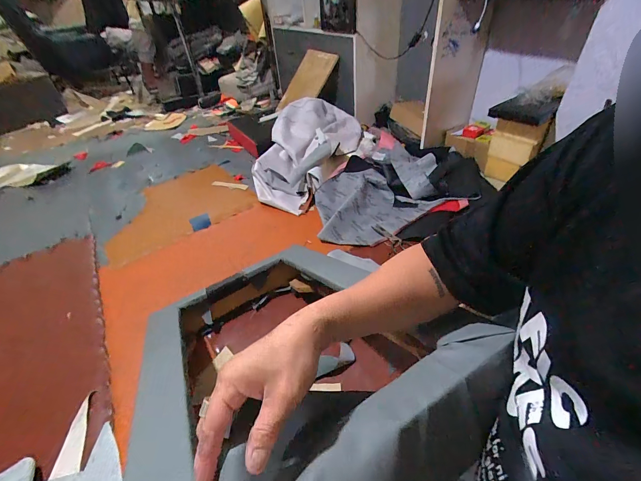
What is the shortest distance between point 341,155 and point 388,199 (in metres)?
0.299

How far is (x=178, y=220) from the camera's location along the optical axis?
3.757 feet

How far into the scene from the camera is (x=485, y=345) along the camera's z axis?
34.7cm

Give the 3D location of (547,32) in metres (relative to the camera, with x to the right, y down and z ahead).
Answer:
(0.796, -0.732, 1.087)

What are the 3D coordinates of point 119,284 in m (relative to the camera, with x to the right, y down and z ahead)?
(-0.651, 0.142, 0.999)

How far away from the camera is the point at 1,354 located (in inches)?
30.58

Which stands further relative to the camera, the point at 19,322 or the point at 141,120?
the point at 141,120

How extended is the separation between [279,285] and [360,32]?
1.097 metres

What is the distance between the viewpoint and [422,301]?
0.353 meters

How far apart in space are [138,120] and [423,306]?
2257 millimetres

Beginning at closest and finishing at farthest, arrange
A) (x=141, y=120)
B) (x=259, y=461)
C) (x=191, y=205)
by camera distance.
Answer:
1. (x=259, y=461)
2. (x=191, y=205)
3. (x=141, y=120)

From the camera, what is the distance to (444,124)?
1402mm

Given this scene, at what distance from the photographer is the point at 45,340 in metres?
0.826

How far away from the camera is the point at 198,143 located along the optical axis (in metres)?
1.721

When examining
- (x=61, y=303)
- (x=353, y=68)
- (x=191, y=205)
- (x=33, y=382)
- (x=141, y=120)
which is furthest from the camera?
(x=141, y=120)

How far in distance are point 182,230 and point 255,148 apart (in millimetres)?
542

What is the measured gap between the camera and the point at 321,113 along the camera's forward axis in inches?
55.56

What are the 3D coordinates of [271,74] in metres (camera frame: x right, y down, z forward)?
(-0.319, -1.085, 2.024)

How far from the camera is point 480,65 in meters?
1.320

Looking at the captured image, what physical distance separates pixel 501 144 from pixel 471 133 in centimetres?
21.1

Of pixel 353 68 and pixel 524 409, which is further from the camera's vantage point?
pixel 353 68

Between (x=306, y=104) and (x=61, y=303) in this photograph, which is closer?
(x=61, y=303)

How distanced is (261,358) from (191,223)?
3.287ft
